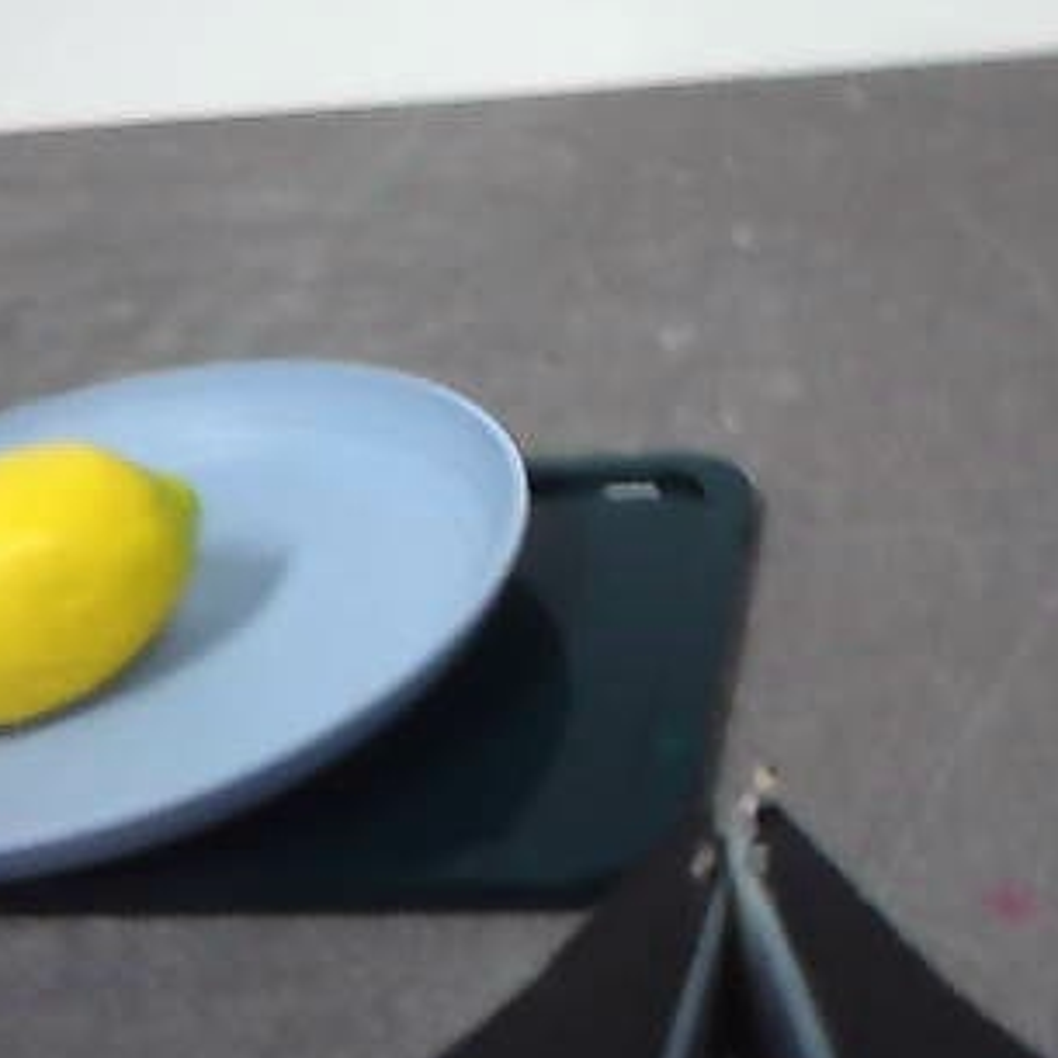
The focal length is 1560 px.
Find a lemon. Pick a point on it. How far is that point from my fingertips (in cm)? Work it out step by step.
Where the fingertips would meet: pixel (744, 915), depth ≈ 12.3 cm
Lemon: pixel (19, 581), depth ≈ 33.5 cm
Ahead = object depth - fingertip depth = 33.5 - 12.3 = 21.2 cm
Right of the fingertips ≈ -15.3 cm
Down from the fingertips ≈ -2.1 cm
Total distance = sqrt(ahead^2 + right^2 + down^2) = sqrt(21.2^2 + (-15.3)^2 + (-2.1)^2) = 26.2 cm
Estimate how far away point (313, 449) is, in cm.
43.8
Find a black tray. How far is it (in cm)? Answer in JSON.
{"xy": [601, 685], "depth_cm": 36.1}
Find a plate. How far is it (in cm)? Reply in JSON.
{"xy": [341, 529], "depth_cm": 41.0}
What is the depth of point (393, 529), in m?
0.405
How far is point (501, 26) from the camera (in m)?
0.745
